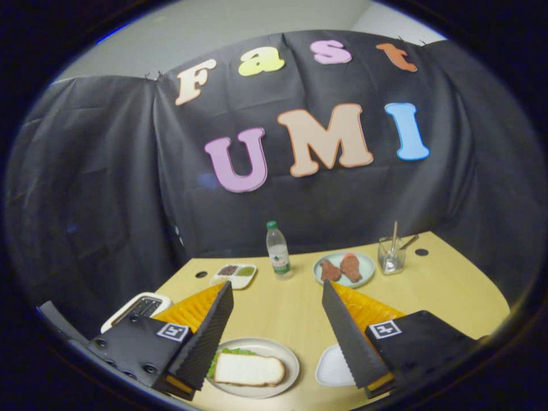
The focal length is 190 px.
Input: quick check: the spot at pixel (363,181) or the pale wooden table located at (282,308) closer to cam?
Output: pale wooden table located at (282,308)
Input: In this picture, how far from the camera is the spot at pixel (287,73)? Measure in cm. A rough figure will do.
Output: 69
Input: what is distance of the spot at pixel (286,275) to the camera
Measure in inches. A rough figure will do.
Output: 24
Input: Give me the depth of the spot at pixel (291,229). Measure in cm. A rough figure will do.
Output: 87
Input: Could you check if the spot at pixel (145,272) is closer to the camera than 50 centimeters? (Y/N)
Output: N
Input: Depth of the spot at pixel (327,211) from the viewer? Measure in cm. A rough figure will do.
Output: 82
